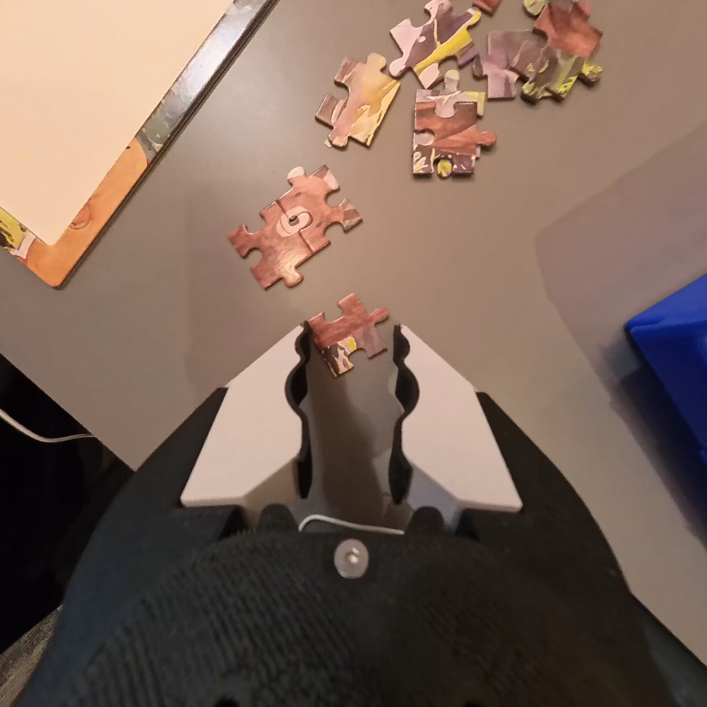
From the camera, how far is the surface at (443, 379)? It's about 9.7 centimeters away.
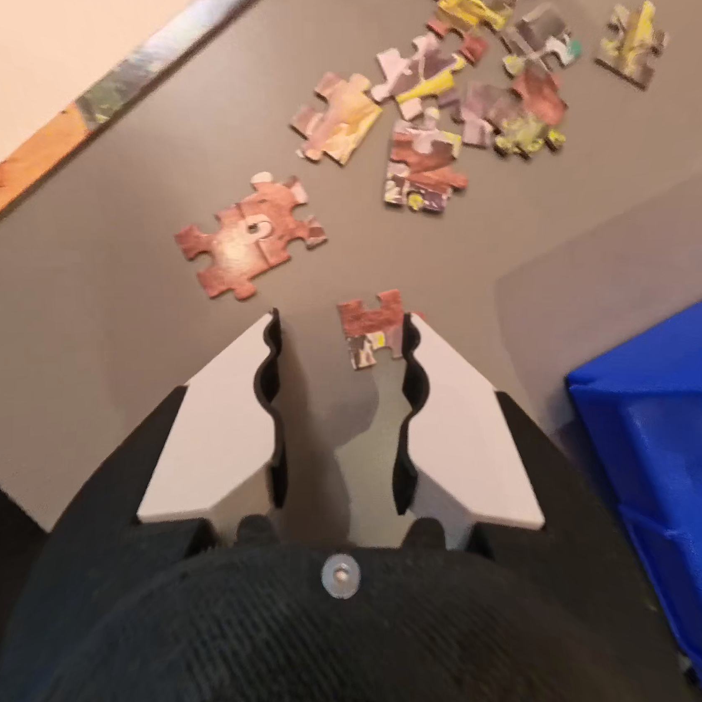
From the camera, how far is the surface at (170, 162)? It's about 14.9 centimeters away.
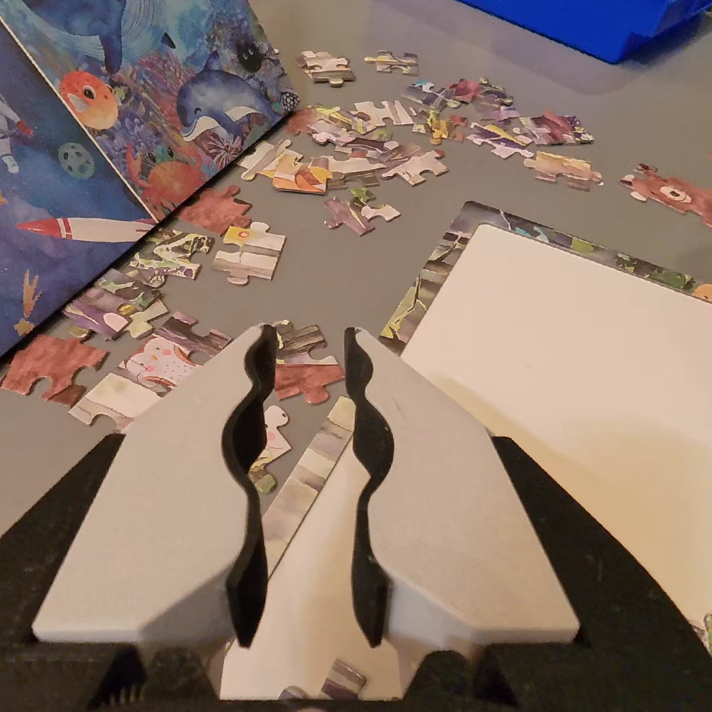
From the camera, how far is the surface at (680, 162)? It's about 37.2 centimeters away.
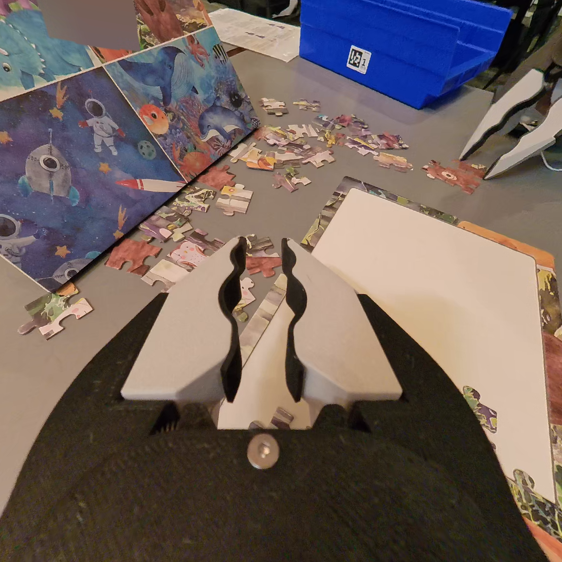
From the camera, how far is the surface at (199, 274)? It's about 10.4 centimeters away.
